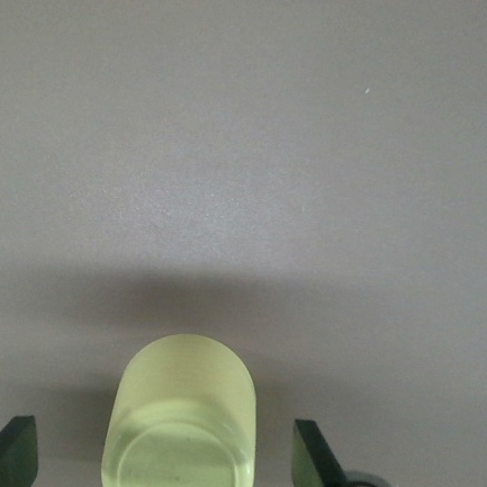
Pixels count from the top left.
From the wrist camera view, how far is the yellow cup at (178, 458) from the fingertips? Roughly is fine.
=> 1 cm
